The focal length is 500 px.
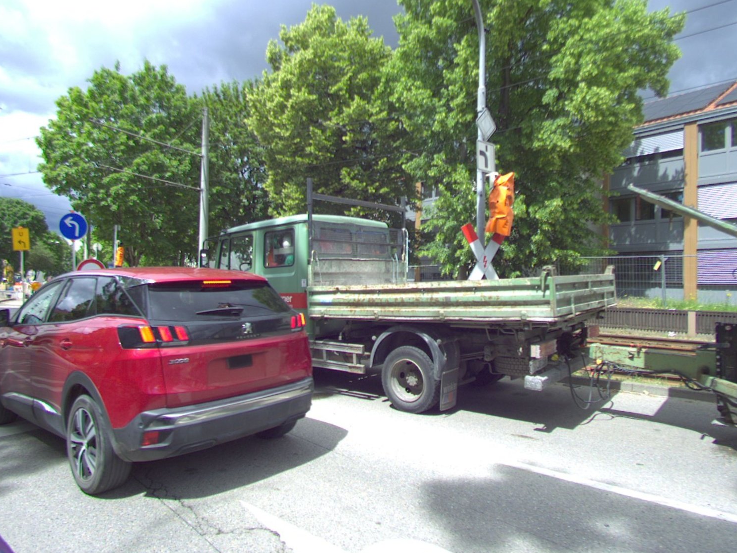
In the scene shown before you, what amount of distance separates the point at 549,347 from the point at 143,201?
1082 inches

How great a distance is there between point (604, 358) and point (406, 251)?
356cm

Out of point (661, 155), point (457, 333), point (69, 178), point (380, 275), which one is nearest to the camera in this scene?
point (457, 333)

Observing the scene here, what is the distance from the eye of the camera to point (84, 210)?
26.7m

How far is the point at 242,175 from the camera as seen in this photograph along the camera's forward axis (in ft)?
131

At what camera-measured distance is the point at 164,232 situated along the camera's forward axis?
34.3m

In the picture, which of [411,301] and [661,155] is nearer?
[411,301]

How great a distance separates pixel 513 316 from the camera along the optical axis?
4.61 metres

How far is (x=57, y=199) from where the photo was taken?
26.8 meters

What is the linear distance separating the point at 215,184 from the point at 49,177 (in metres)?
10.1

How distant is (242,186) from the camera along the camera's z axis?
109 feet

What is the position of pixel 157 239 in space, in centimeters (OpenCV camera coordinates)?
(-1248, -213, 2912)

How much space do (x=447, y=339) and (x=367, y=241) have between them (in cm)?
252

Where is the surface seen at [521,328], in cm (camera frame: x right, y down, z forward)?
(159, 52, 516)

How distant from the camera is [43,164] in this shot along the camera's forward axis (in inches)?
1177

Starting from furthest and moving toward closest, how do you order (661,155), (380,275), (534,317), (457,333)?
(661,155) > (380,275) > (457,333) > (534,317)

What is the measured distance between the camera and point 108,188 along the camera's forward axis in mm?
32333

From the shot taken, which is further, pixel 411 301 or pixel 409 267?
pixel 409 267

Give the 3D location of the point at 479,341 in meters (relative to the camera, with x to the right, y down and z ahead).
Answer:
(1.25, 0.71, 5.59)

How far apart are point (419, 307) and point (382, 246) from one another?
259 cm

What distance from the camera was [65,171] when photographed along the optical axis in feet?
86.5

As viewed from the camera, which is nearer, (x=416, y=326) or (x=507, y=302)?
(x=507, y=302)

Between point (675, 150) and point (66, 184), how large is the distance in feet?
101
